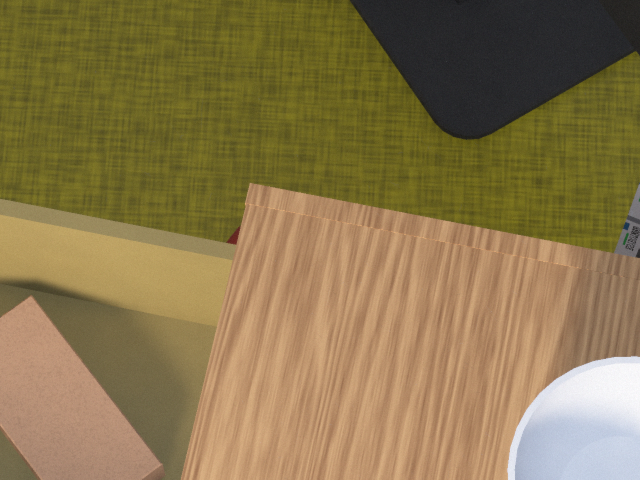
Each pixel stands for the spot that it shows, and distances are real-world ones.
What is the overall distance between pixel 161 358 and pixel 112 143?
0.254 meters

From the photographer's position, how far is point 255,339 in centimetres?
97.9

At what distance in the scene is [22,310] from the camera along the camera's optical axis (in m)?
1.111

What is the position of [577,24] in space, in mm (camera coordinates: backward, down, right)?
(-1364, -136, 162)

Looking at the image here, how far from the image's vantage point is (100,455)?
1.084 metres

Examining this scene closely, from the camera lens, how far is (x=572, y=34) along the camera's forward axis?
136.2 cm

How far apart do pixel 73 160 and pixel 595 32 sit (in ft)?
1.105

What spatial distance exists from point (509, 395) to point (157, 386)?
22.7 cm

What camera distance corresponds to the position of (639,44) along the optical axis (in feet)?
3.953

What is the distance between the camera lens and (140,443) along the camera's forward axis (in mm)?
1086

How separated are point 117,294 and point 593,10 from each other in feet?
1.351

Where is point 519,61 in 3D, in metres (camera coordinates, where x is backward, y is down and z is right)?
(-1.355, -0.112, 0.125)

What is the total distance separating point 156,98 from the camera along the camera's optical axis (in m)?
1.357

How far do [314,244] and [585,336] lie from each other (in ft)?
0.428

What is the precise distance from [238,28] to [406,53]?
0.357 feet

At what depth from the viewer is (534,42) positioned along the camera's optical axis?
1360 millimetres

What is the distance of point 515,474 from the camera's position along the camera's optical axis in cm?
91.8

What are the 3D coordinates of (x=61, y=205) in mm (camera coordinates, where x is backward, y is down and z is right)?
(-1331, -21, -159)

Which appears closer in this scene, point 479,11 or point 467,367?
point 467,367

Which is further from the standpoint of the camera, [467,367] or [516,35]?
[516,35]

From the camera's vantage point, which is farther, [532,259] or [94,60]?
[94,60]
